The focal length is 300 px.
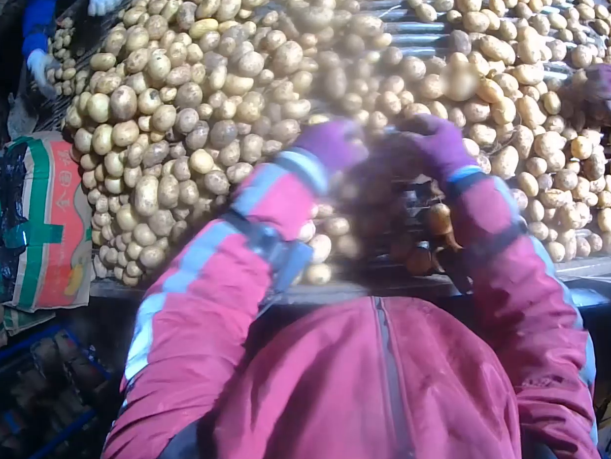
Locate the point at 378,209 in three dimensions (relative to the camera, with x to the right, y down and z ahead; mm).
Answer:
(120, -33, 494)

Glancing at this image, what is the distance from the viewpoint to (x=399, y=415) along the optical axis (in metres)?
0.151

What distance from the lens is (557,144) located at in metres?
0.391

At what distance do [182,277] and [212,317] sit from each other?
0.051 meters

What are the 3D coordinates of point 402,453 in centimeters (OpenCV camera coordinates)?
(4.7, 12.1, 12.4)

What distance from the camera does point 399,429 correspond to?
14.2 centimetres

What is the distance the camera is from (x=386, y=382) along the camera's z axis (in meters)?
0.183

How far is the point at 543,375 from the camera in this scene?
7.34 inches

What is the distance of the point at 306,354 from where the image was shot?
0.234m

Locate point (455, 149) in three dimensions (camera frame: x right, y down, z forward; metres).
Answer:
(0.202, -0.112, 0.369)

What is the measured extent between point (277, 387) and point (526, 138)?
20.93 inches

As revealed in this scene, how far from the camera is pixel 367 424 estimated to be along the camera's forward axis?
150 millimetres

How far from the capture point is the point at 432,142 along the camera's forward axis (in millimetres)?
368

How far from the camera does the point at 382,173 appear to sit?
0.480 m
